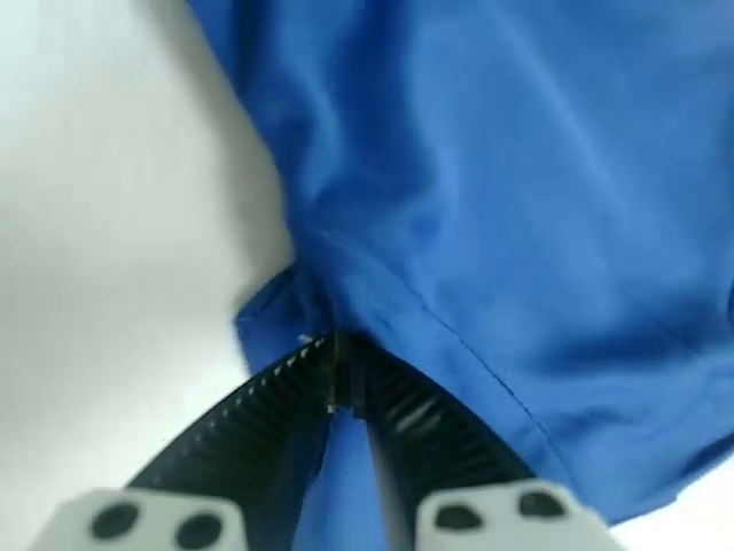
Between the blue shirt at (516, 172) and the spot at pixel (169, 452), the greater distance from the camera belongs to the blue shirt at (516, 172).
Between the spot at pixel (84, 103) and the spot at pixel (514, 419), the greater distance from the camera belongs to the spot at pixel (514, 419).
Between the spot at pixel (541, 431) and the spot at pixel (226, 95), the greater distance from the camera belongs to the spot at pixel (541, 431).
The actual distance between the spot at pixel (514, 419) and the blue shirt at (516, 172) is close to seventy millimetres.
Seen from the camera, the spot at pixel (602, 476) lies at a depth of one hundred fifty-seven millimetres.
